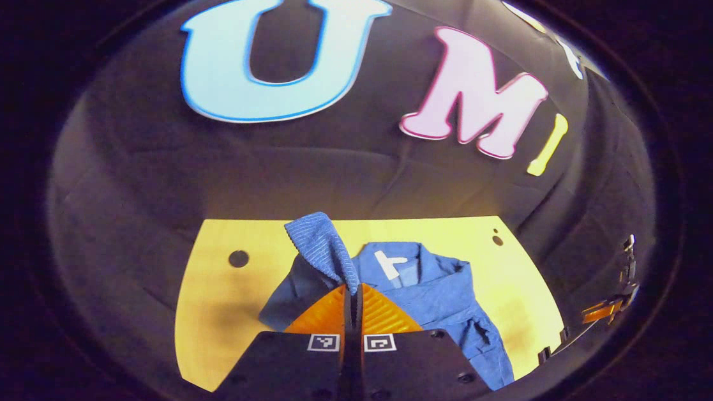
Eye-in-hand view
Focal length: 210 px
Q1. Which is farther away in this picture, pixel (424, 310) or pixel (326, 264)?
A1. pixel (424, 310)

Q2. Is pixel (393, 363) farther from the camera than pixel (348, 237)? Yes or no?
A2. no

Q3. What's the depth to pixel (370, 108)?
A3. 31.7cm

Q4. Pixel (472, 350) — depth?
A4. 28.5cm

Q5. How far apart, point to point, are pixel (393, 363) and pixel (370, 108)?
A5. 36.2cm

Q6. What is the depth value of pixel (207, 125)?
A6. 27.1cm

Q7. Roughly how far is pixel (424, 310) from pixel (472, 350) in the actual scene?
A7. 18.2cm

